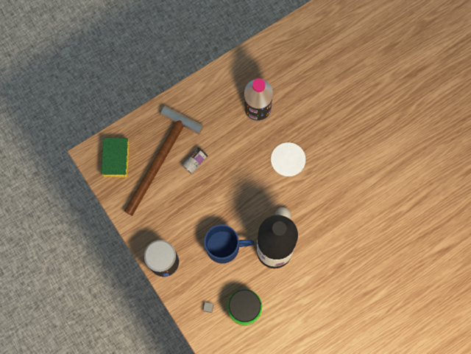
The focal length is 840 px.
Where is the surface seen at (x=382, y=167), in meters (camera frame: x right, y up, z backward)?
(0.368, 0.025, -2.119)

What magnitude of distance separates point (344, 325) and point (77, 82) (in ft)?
4.502

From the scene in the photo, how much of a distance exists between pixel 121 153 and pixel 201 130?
0.208m

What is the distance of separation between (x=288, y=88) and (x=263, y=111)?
0.444ft

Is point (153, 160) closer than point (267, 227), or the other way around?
point (267, 227)

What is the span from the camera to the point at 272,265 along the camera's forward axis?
201.5 cm

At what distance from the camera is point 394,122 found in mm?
2146

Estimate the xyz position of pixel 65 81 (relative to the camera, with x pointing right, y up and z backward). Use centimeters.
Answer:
(-58.4, 32.8, -291.0)

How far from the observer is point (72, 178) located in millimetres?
2830

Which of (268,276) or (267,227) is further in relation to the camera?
(268,276)

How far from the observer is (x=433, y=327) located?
6.642 ft

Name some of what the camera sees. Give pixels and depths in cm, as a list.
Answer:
- hammer [162,153]: 210.7 cm
- bottle [257,100]: 201.1 cm

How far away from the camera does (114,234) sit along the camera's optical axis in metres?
2.783

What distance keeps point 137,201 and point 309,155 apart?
44.6cm

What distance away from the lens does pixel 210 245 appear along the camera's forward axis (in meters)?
2.073

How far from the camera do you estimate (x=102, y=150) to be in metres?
2.105

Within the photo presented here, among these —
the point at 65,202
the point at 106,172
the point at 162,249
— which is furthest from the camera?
the point at 65,202

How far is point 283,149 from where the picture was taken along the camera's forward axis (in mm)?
2128
